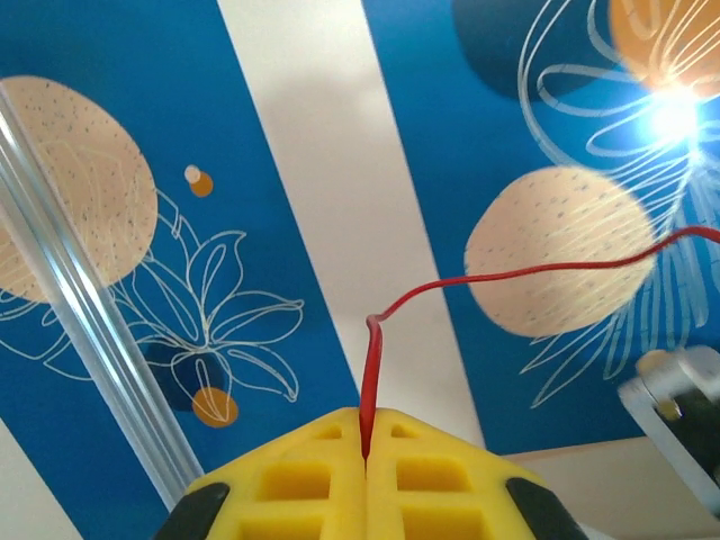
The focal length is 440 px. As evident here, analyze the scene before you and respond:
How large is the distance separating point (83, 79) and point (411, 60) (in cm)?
32.2

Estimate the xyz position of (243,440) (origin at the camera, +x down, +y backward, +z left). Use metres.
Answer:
(0.219, -0.565, 0.150)

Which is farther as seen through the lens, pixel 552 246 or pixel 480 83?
pixel 552 246

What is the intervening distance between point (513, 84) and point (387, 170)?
0.13 meters

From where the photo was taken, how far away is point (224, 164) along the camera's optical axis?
44.2 cm

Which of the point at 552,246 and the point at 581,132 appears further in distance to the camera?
the point at 552,246

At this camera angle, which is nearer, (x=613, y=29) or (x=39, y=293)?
(x=613, y=29)

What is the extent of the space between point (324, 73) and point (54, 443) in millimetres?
456

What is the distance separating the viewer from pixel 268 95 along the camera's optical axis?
1.354 ft

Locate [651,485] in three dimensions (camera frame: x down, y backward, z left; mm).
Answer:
(243, -492, -327)

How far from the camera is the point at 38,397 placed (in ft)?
1.46

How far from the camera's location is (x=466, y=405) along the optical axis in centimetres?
49.7

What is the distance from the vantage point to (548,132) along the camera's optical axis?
386 millimetres

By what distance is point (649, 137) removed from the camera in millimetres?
375

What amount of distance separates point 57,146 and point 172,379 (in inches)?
11.52

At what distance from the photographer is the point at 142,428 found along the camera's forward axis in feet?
1.78

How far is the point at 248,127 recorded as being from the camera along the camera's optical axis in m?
0.43
